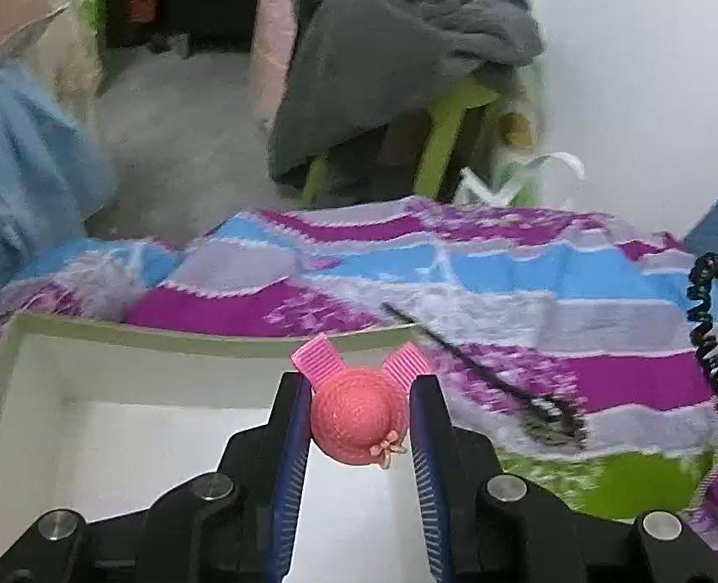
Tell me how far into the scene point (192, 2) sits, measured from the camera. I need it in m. It's 1.295 m away.
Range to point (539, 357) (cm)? Roughly 43.8 cm from the viewpoint.
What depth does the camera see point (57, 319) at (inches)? Around 10.3 in.
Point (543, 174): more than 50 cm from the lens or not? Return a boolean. true
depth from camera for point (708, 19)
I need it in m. Depth: 0.518 m.
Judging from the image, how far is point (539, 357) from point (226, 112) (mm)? Just about 1149 mm.
